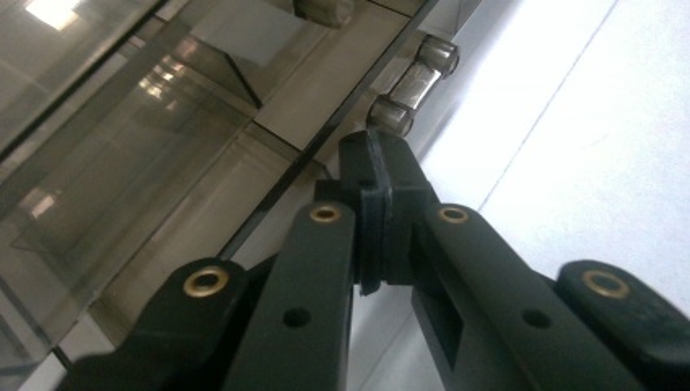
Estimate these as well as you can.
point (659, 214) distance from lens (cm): 9.7
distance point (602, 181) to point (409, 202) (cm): 6.4
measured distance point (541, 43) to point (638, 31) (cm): 3.1
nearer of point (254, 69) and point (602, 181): point (254, 69)
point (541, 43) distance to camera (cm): 12.3
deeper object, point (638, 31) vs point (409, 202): point (638, 31)
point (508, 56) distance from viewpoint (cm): 12.3
